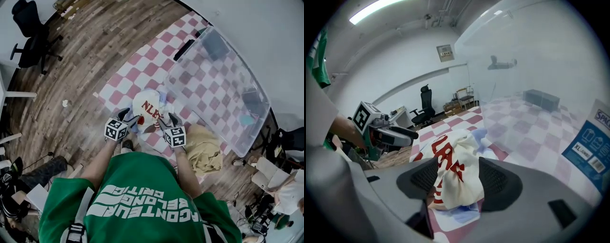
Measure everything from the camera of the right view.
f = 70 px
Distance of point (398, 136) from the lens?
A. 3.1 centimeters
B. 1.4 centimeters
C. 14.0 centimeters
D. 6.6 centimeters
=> C.
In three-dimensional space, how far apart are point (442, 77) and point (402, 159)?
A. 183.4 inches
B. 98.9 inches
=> B.
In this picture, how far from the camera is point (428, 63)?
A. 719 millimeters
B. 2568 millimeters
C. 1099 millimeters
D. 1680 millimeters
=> D.
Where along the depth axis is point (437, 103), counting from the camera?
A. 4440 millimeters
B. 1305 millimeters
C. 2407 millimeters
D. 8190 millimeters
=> C.
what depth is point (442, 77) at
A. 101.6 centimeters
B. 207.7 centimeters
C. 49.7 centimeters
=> B.
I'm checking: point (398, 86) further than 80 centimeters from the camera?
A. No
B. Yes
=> B.
